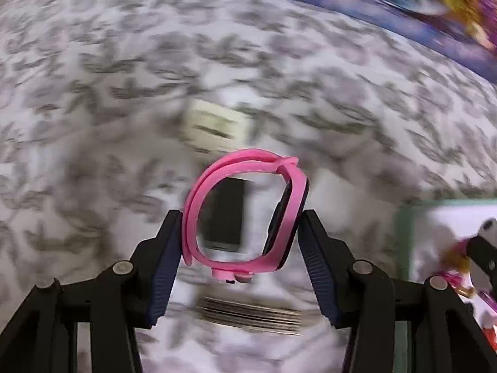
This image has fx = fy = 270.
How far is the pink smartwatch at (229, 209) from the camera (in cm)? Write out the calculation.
Physical size ≈ 5.0 cm
Edge pixels: (187, 197), (295, 230)
Size in pixels = √((295 − 187)² + (230 − 197)²) = 113 px
Depth = focal length × physical size ÷ size in pixels = 270 × 5.0 ÷ 113 = 11.9 cm
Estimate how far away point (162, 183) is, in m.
0.23
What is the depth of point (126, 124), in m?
0.25
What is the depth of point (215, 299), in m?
0.18
